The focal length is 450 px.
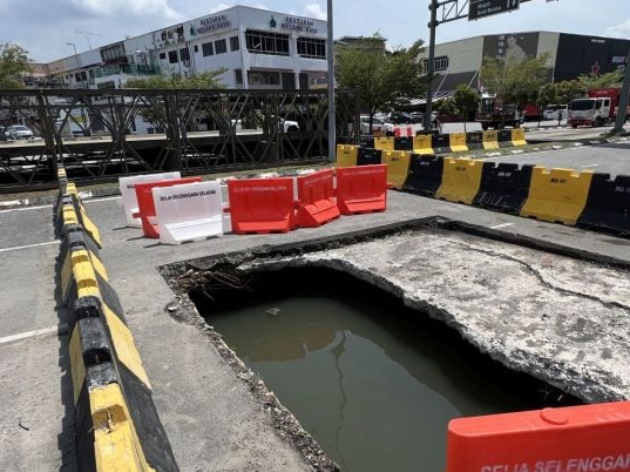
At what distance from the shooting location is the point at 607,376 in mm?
3855

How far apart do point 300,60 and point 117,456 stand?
62.6 m

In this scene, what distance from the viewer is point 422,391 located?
494 centimetres

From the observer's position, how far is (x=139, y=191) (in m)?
9.01

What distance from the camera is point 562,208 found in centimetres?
889

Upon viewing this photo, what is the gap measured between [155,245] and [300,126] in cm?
1295

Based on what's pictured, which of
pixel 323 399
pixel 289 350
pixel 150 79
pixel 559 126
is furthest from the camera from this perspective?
pixel 150 79

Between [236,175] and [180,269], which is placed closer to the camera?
[180,269]

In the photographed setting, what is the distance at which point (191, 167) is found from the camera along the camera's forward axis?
18199 millimetres

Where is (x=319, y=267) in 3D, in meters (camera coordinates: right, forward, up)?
(0.09, 7.86, -0.57)

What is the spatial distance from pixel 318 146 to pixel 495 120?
2730cm

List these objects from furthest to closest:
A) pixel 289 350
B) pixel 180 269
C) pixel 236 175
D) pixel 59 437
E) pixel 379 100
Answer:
pixel 379 100
pixel 236 175
pixel 180 269
pixel 289 350
pixel 59 437

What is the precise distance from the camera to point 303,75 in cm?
6203

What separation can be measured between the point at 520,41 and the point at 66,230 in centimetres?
7629

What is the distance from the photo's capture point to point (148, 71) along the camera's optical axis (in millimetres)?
65431

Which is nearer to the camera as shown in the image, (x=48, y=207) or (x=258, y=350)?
(x=258, y=350)

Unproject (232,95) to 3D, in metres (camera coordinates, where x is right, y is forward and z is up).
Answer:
(-2.94, 17.20, 4.95)

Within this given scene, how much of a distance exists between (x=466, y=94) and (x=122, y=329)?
4438cm

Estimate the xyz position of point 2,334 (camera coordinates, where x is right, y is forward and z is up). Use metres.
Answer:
(-3.54, 5.15, -1.14)

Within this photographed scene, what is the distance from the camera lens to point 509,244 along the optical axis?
26.1 ft

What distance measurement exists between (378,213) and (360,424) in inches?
249

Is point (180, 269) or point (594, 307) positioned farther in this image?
point (180, 269)

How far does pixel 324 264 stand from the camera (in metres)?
7.64
